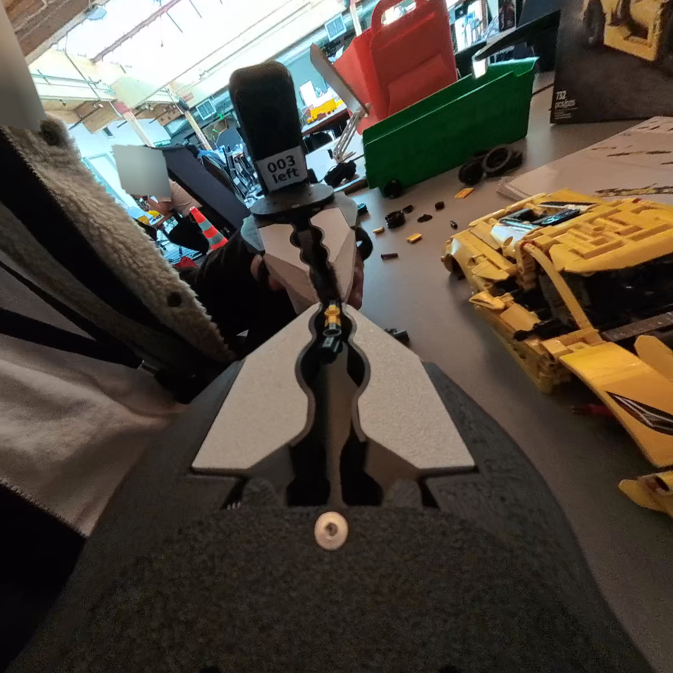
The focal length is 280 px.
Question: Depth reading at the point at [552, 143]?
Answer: 43.8 cm

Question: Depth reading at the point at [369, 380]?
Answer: 8.8 cm

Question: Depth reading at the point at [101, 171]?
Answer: 498.5 cm

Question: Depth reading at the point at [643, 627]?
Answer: 10.6 cm

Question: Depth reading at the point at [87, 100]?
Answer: 464.8 cm

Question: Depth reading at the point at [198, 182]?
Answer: 106.5 cm

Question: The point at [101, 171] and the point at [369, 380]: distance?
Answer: 706.2 cm

